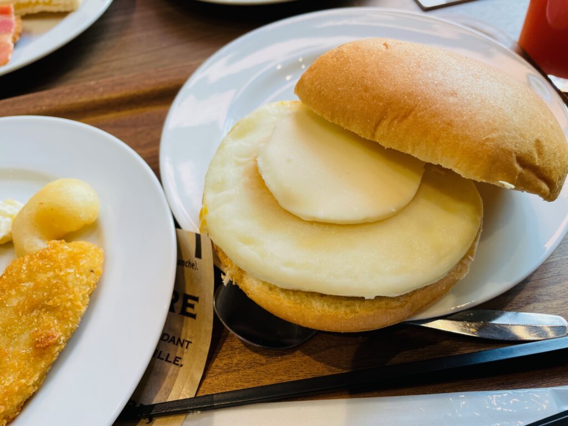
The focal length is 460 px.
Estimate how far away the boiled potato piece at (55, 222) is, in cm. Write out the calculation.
Edge pixels: (11, 235), (96, 193)
Actual size: about 4.1 cm
Size in the image = sqrt((96 - 11)^2 + (235 - 193)^2) = 95 px
Depth = focal length * actual size / size in the image = 460 * 4.1 / 95 = 19.9 cm
